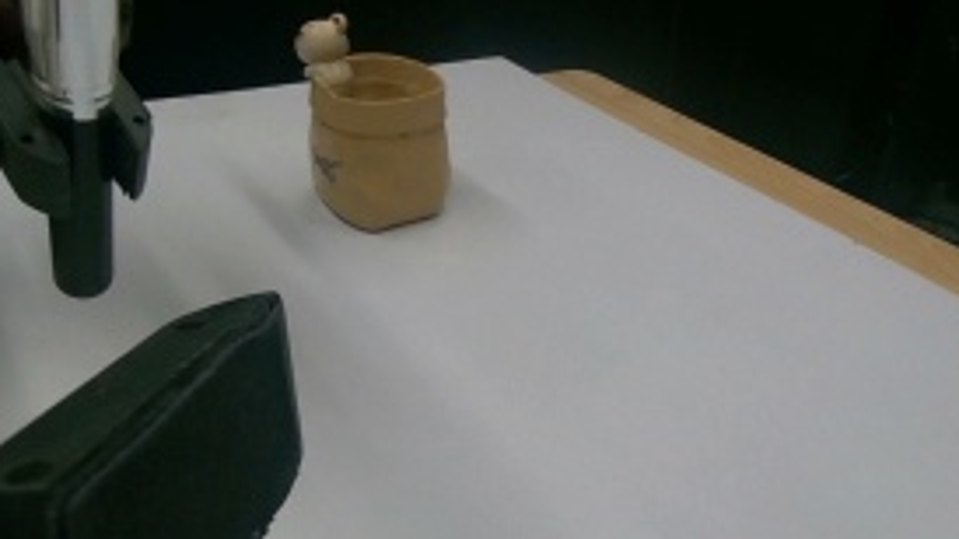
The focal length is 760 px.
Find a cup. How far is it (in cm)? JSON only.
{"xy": [379, 141], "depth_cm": 39.7}
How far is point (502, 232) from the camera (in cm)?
43.9
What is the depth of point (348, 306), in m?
0.362
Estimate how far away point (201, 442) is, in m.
0.069
